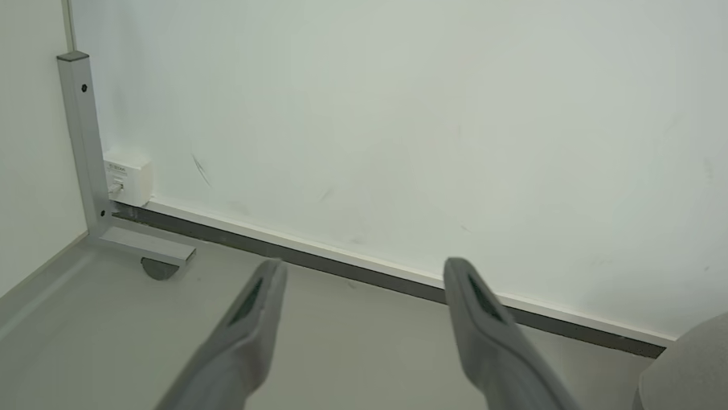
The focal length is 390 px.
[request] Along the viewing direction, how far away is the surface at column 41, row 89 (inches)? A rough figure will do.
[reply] 21 inches
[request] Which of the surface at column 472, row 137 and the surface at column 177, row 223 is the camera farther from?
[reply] the surface at column 177, row 223
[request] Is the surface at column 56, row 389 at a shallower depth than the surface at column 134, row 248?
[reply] yes
